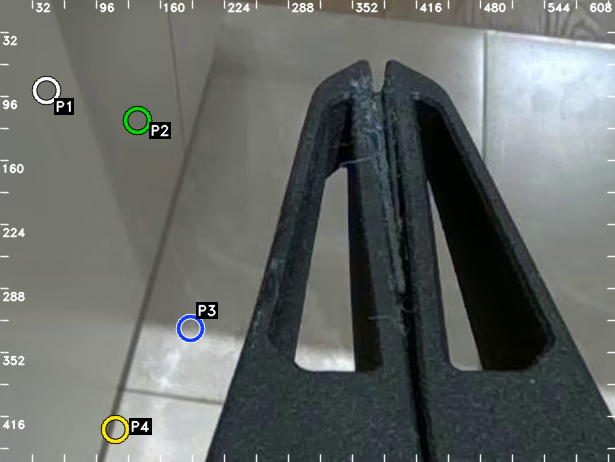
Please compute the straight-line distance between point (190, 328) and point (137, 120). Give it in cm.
31.1
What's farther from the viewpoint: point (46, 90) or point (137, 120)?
point (137, 120)
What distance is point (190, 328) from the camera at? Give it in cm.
102.2
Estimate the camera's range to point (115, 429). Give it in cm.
96.2
